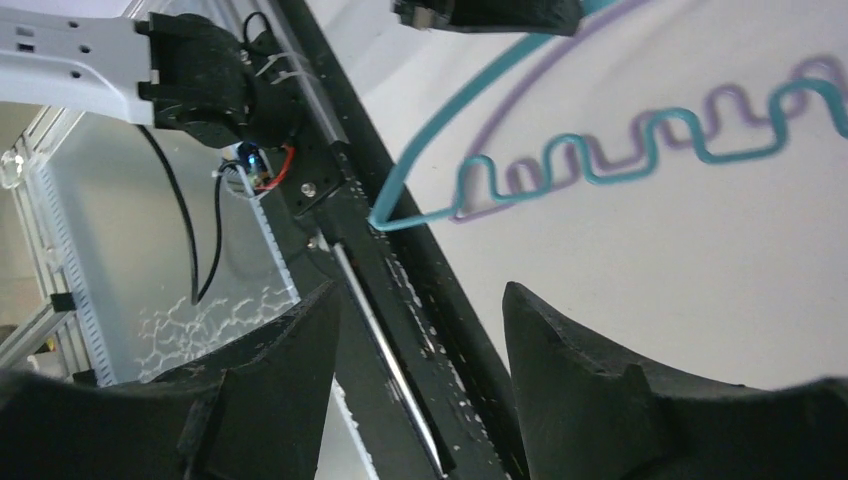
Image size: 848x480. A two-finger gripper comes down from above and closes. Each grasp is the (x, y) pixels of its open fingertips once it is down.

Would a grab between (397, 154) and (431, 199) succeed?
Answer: No

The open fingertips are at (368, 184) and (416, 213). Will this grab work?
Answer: Yes

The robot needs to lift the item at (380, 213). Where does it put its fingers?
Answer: [[375, 177], [408, 221]]

